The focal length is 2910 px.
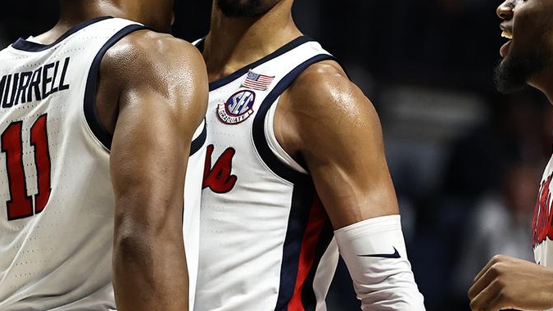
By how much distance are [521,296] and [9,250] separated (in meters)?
1.25

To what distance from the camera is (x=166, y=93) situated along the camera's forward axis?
6.25m

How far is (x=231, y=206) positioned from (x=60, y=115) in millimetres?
1086

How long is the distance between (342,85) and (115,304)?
1.40 meters

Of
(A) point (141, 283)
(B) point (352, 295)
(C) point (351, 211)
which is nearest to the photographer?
(A) point (141, 283)

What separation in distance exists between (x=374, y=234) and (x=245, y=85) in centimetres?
69

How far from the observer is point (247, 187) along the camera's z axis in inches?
298

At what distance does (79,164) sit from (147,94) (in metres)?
0.32

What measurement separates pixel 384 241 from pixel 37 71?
3.49 feet

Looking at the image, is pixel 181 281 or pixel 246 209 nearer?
pixel 181 281

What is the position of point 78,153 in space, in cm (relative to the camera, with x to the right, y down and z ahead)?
(-44, 0, 649)

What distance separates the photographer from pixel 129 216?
601 cm

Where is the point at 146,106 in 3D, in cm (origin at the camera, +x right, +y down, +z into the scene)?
(-28, -10, 620)

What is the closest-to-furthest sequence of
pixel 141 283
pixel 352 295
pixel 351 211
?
pixel 141 283, pixel 351 211, pixel 352 295

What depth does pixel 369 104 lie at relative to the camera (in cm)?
760

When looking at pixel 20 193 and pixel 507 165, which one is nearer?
pixel 20 193

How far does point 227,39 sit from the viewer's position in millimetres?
8124

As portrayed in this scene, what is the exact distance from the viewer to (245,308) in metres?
7.43

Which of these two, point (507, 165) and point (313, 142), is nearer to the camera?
point (313, 142)

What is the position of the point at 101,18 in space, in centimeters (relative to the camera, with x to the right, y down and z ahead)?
(-41, -32, 688)

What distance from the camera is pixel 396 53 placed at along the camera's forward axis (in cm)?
2151

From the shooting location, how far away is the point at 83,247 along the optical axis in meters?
6.51

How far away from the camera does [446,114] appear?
22.5 meters
